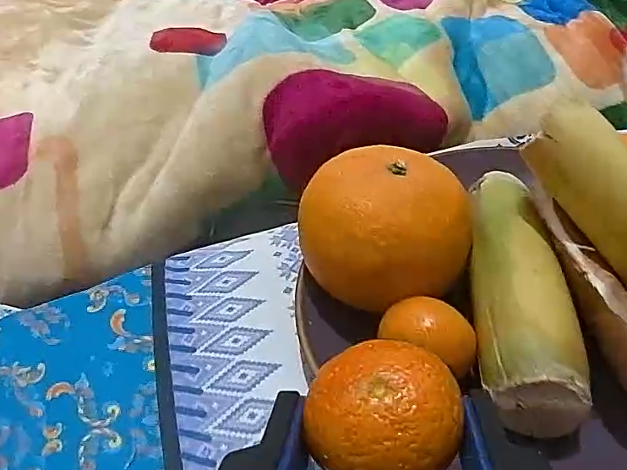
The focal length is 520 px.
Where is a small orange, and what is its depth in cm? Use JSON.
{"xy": [382, 407], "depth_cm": 10.3}
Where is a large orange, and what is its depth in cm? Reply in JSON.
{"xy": [386, 231], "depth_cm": 17.3}
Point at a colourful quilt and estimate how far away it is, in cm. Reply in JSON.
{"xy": [72, 132], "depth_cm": 37.6}
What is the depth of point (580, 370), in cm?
14.7
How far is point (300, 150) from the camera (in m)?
0.378
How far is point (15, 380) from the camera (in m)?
0.185
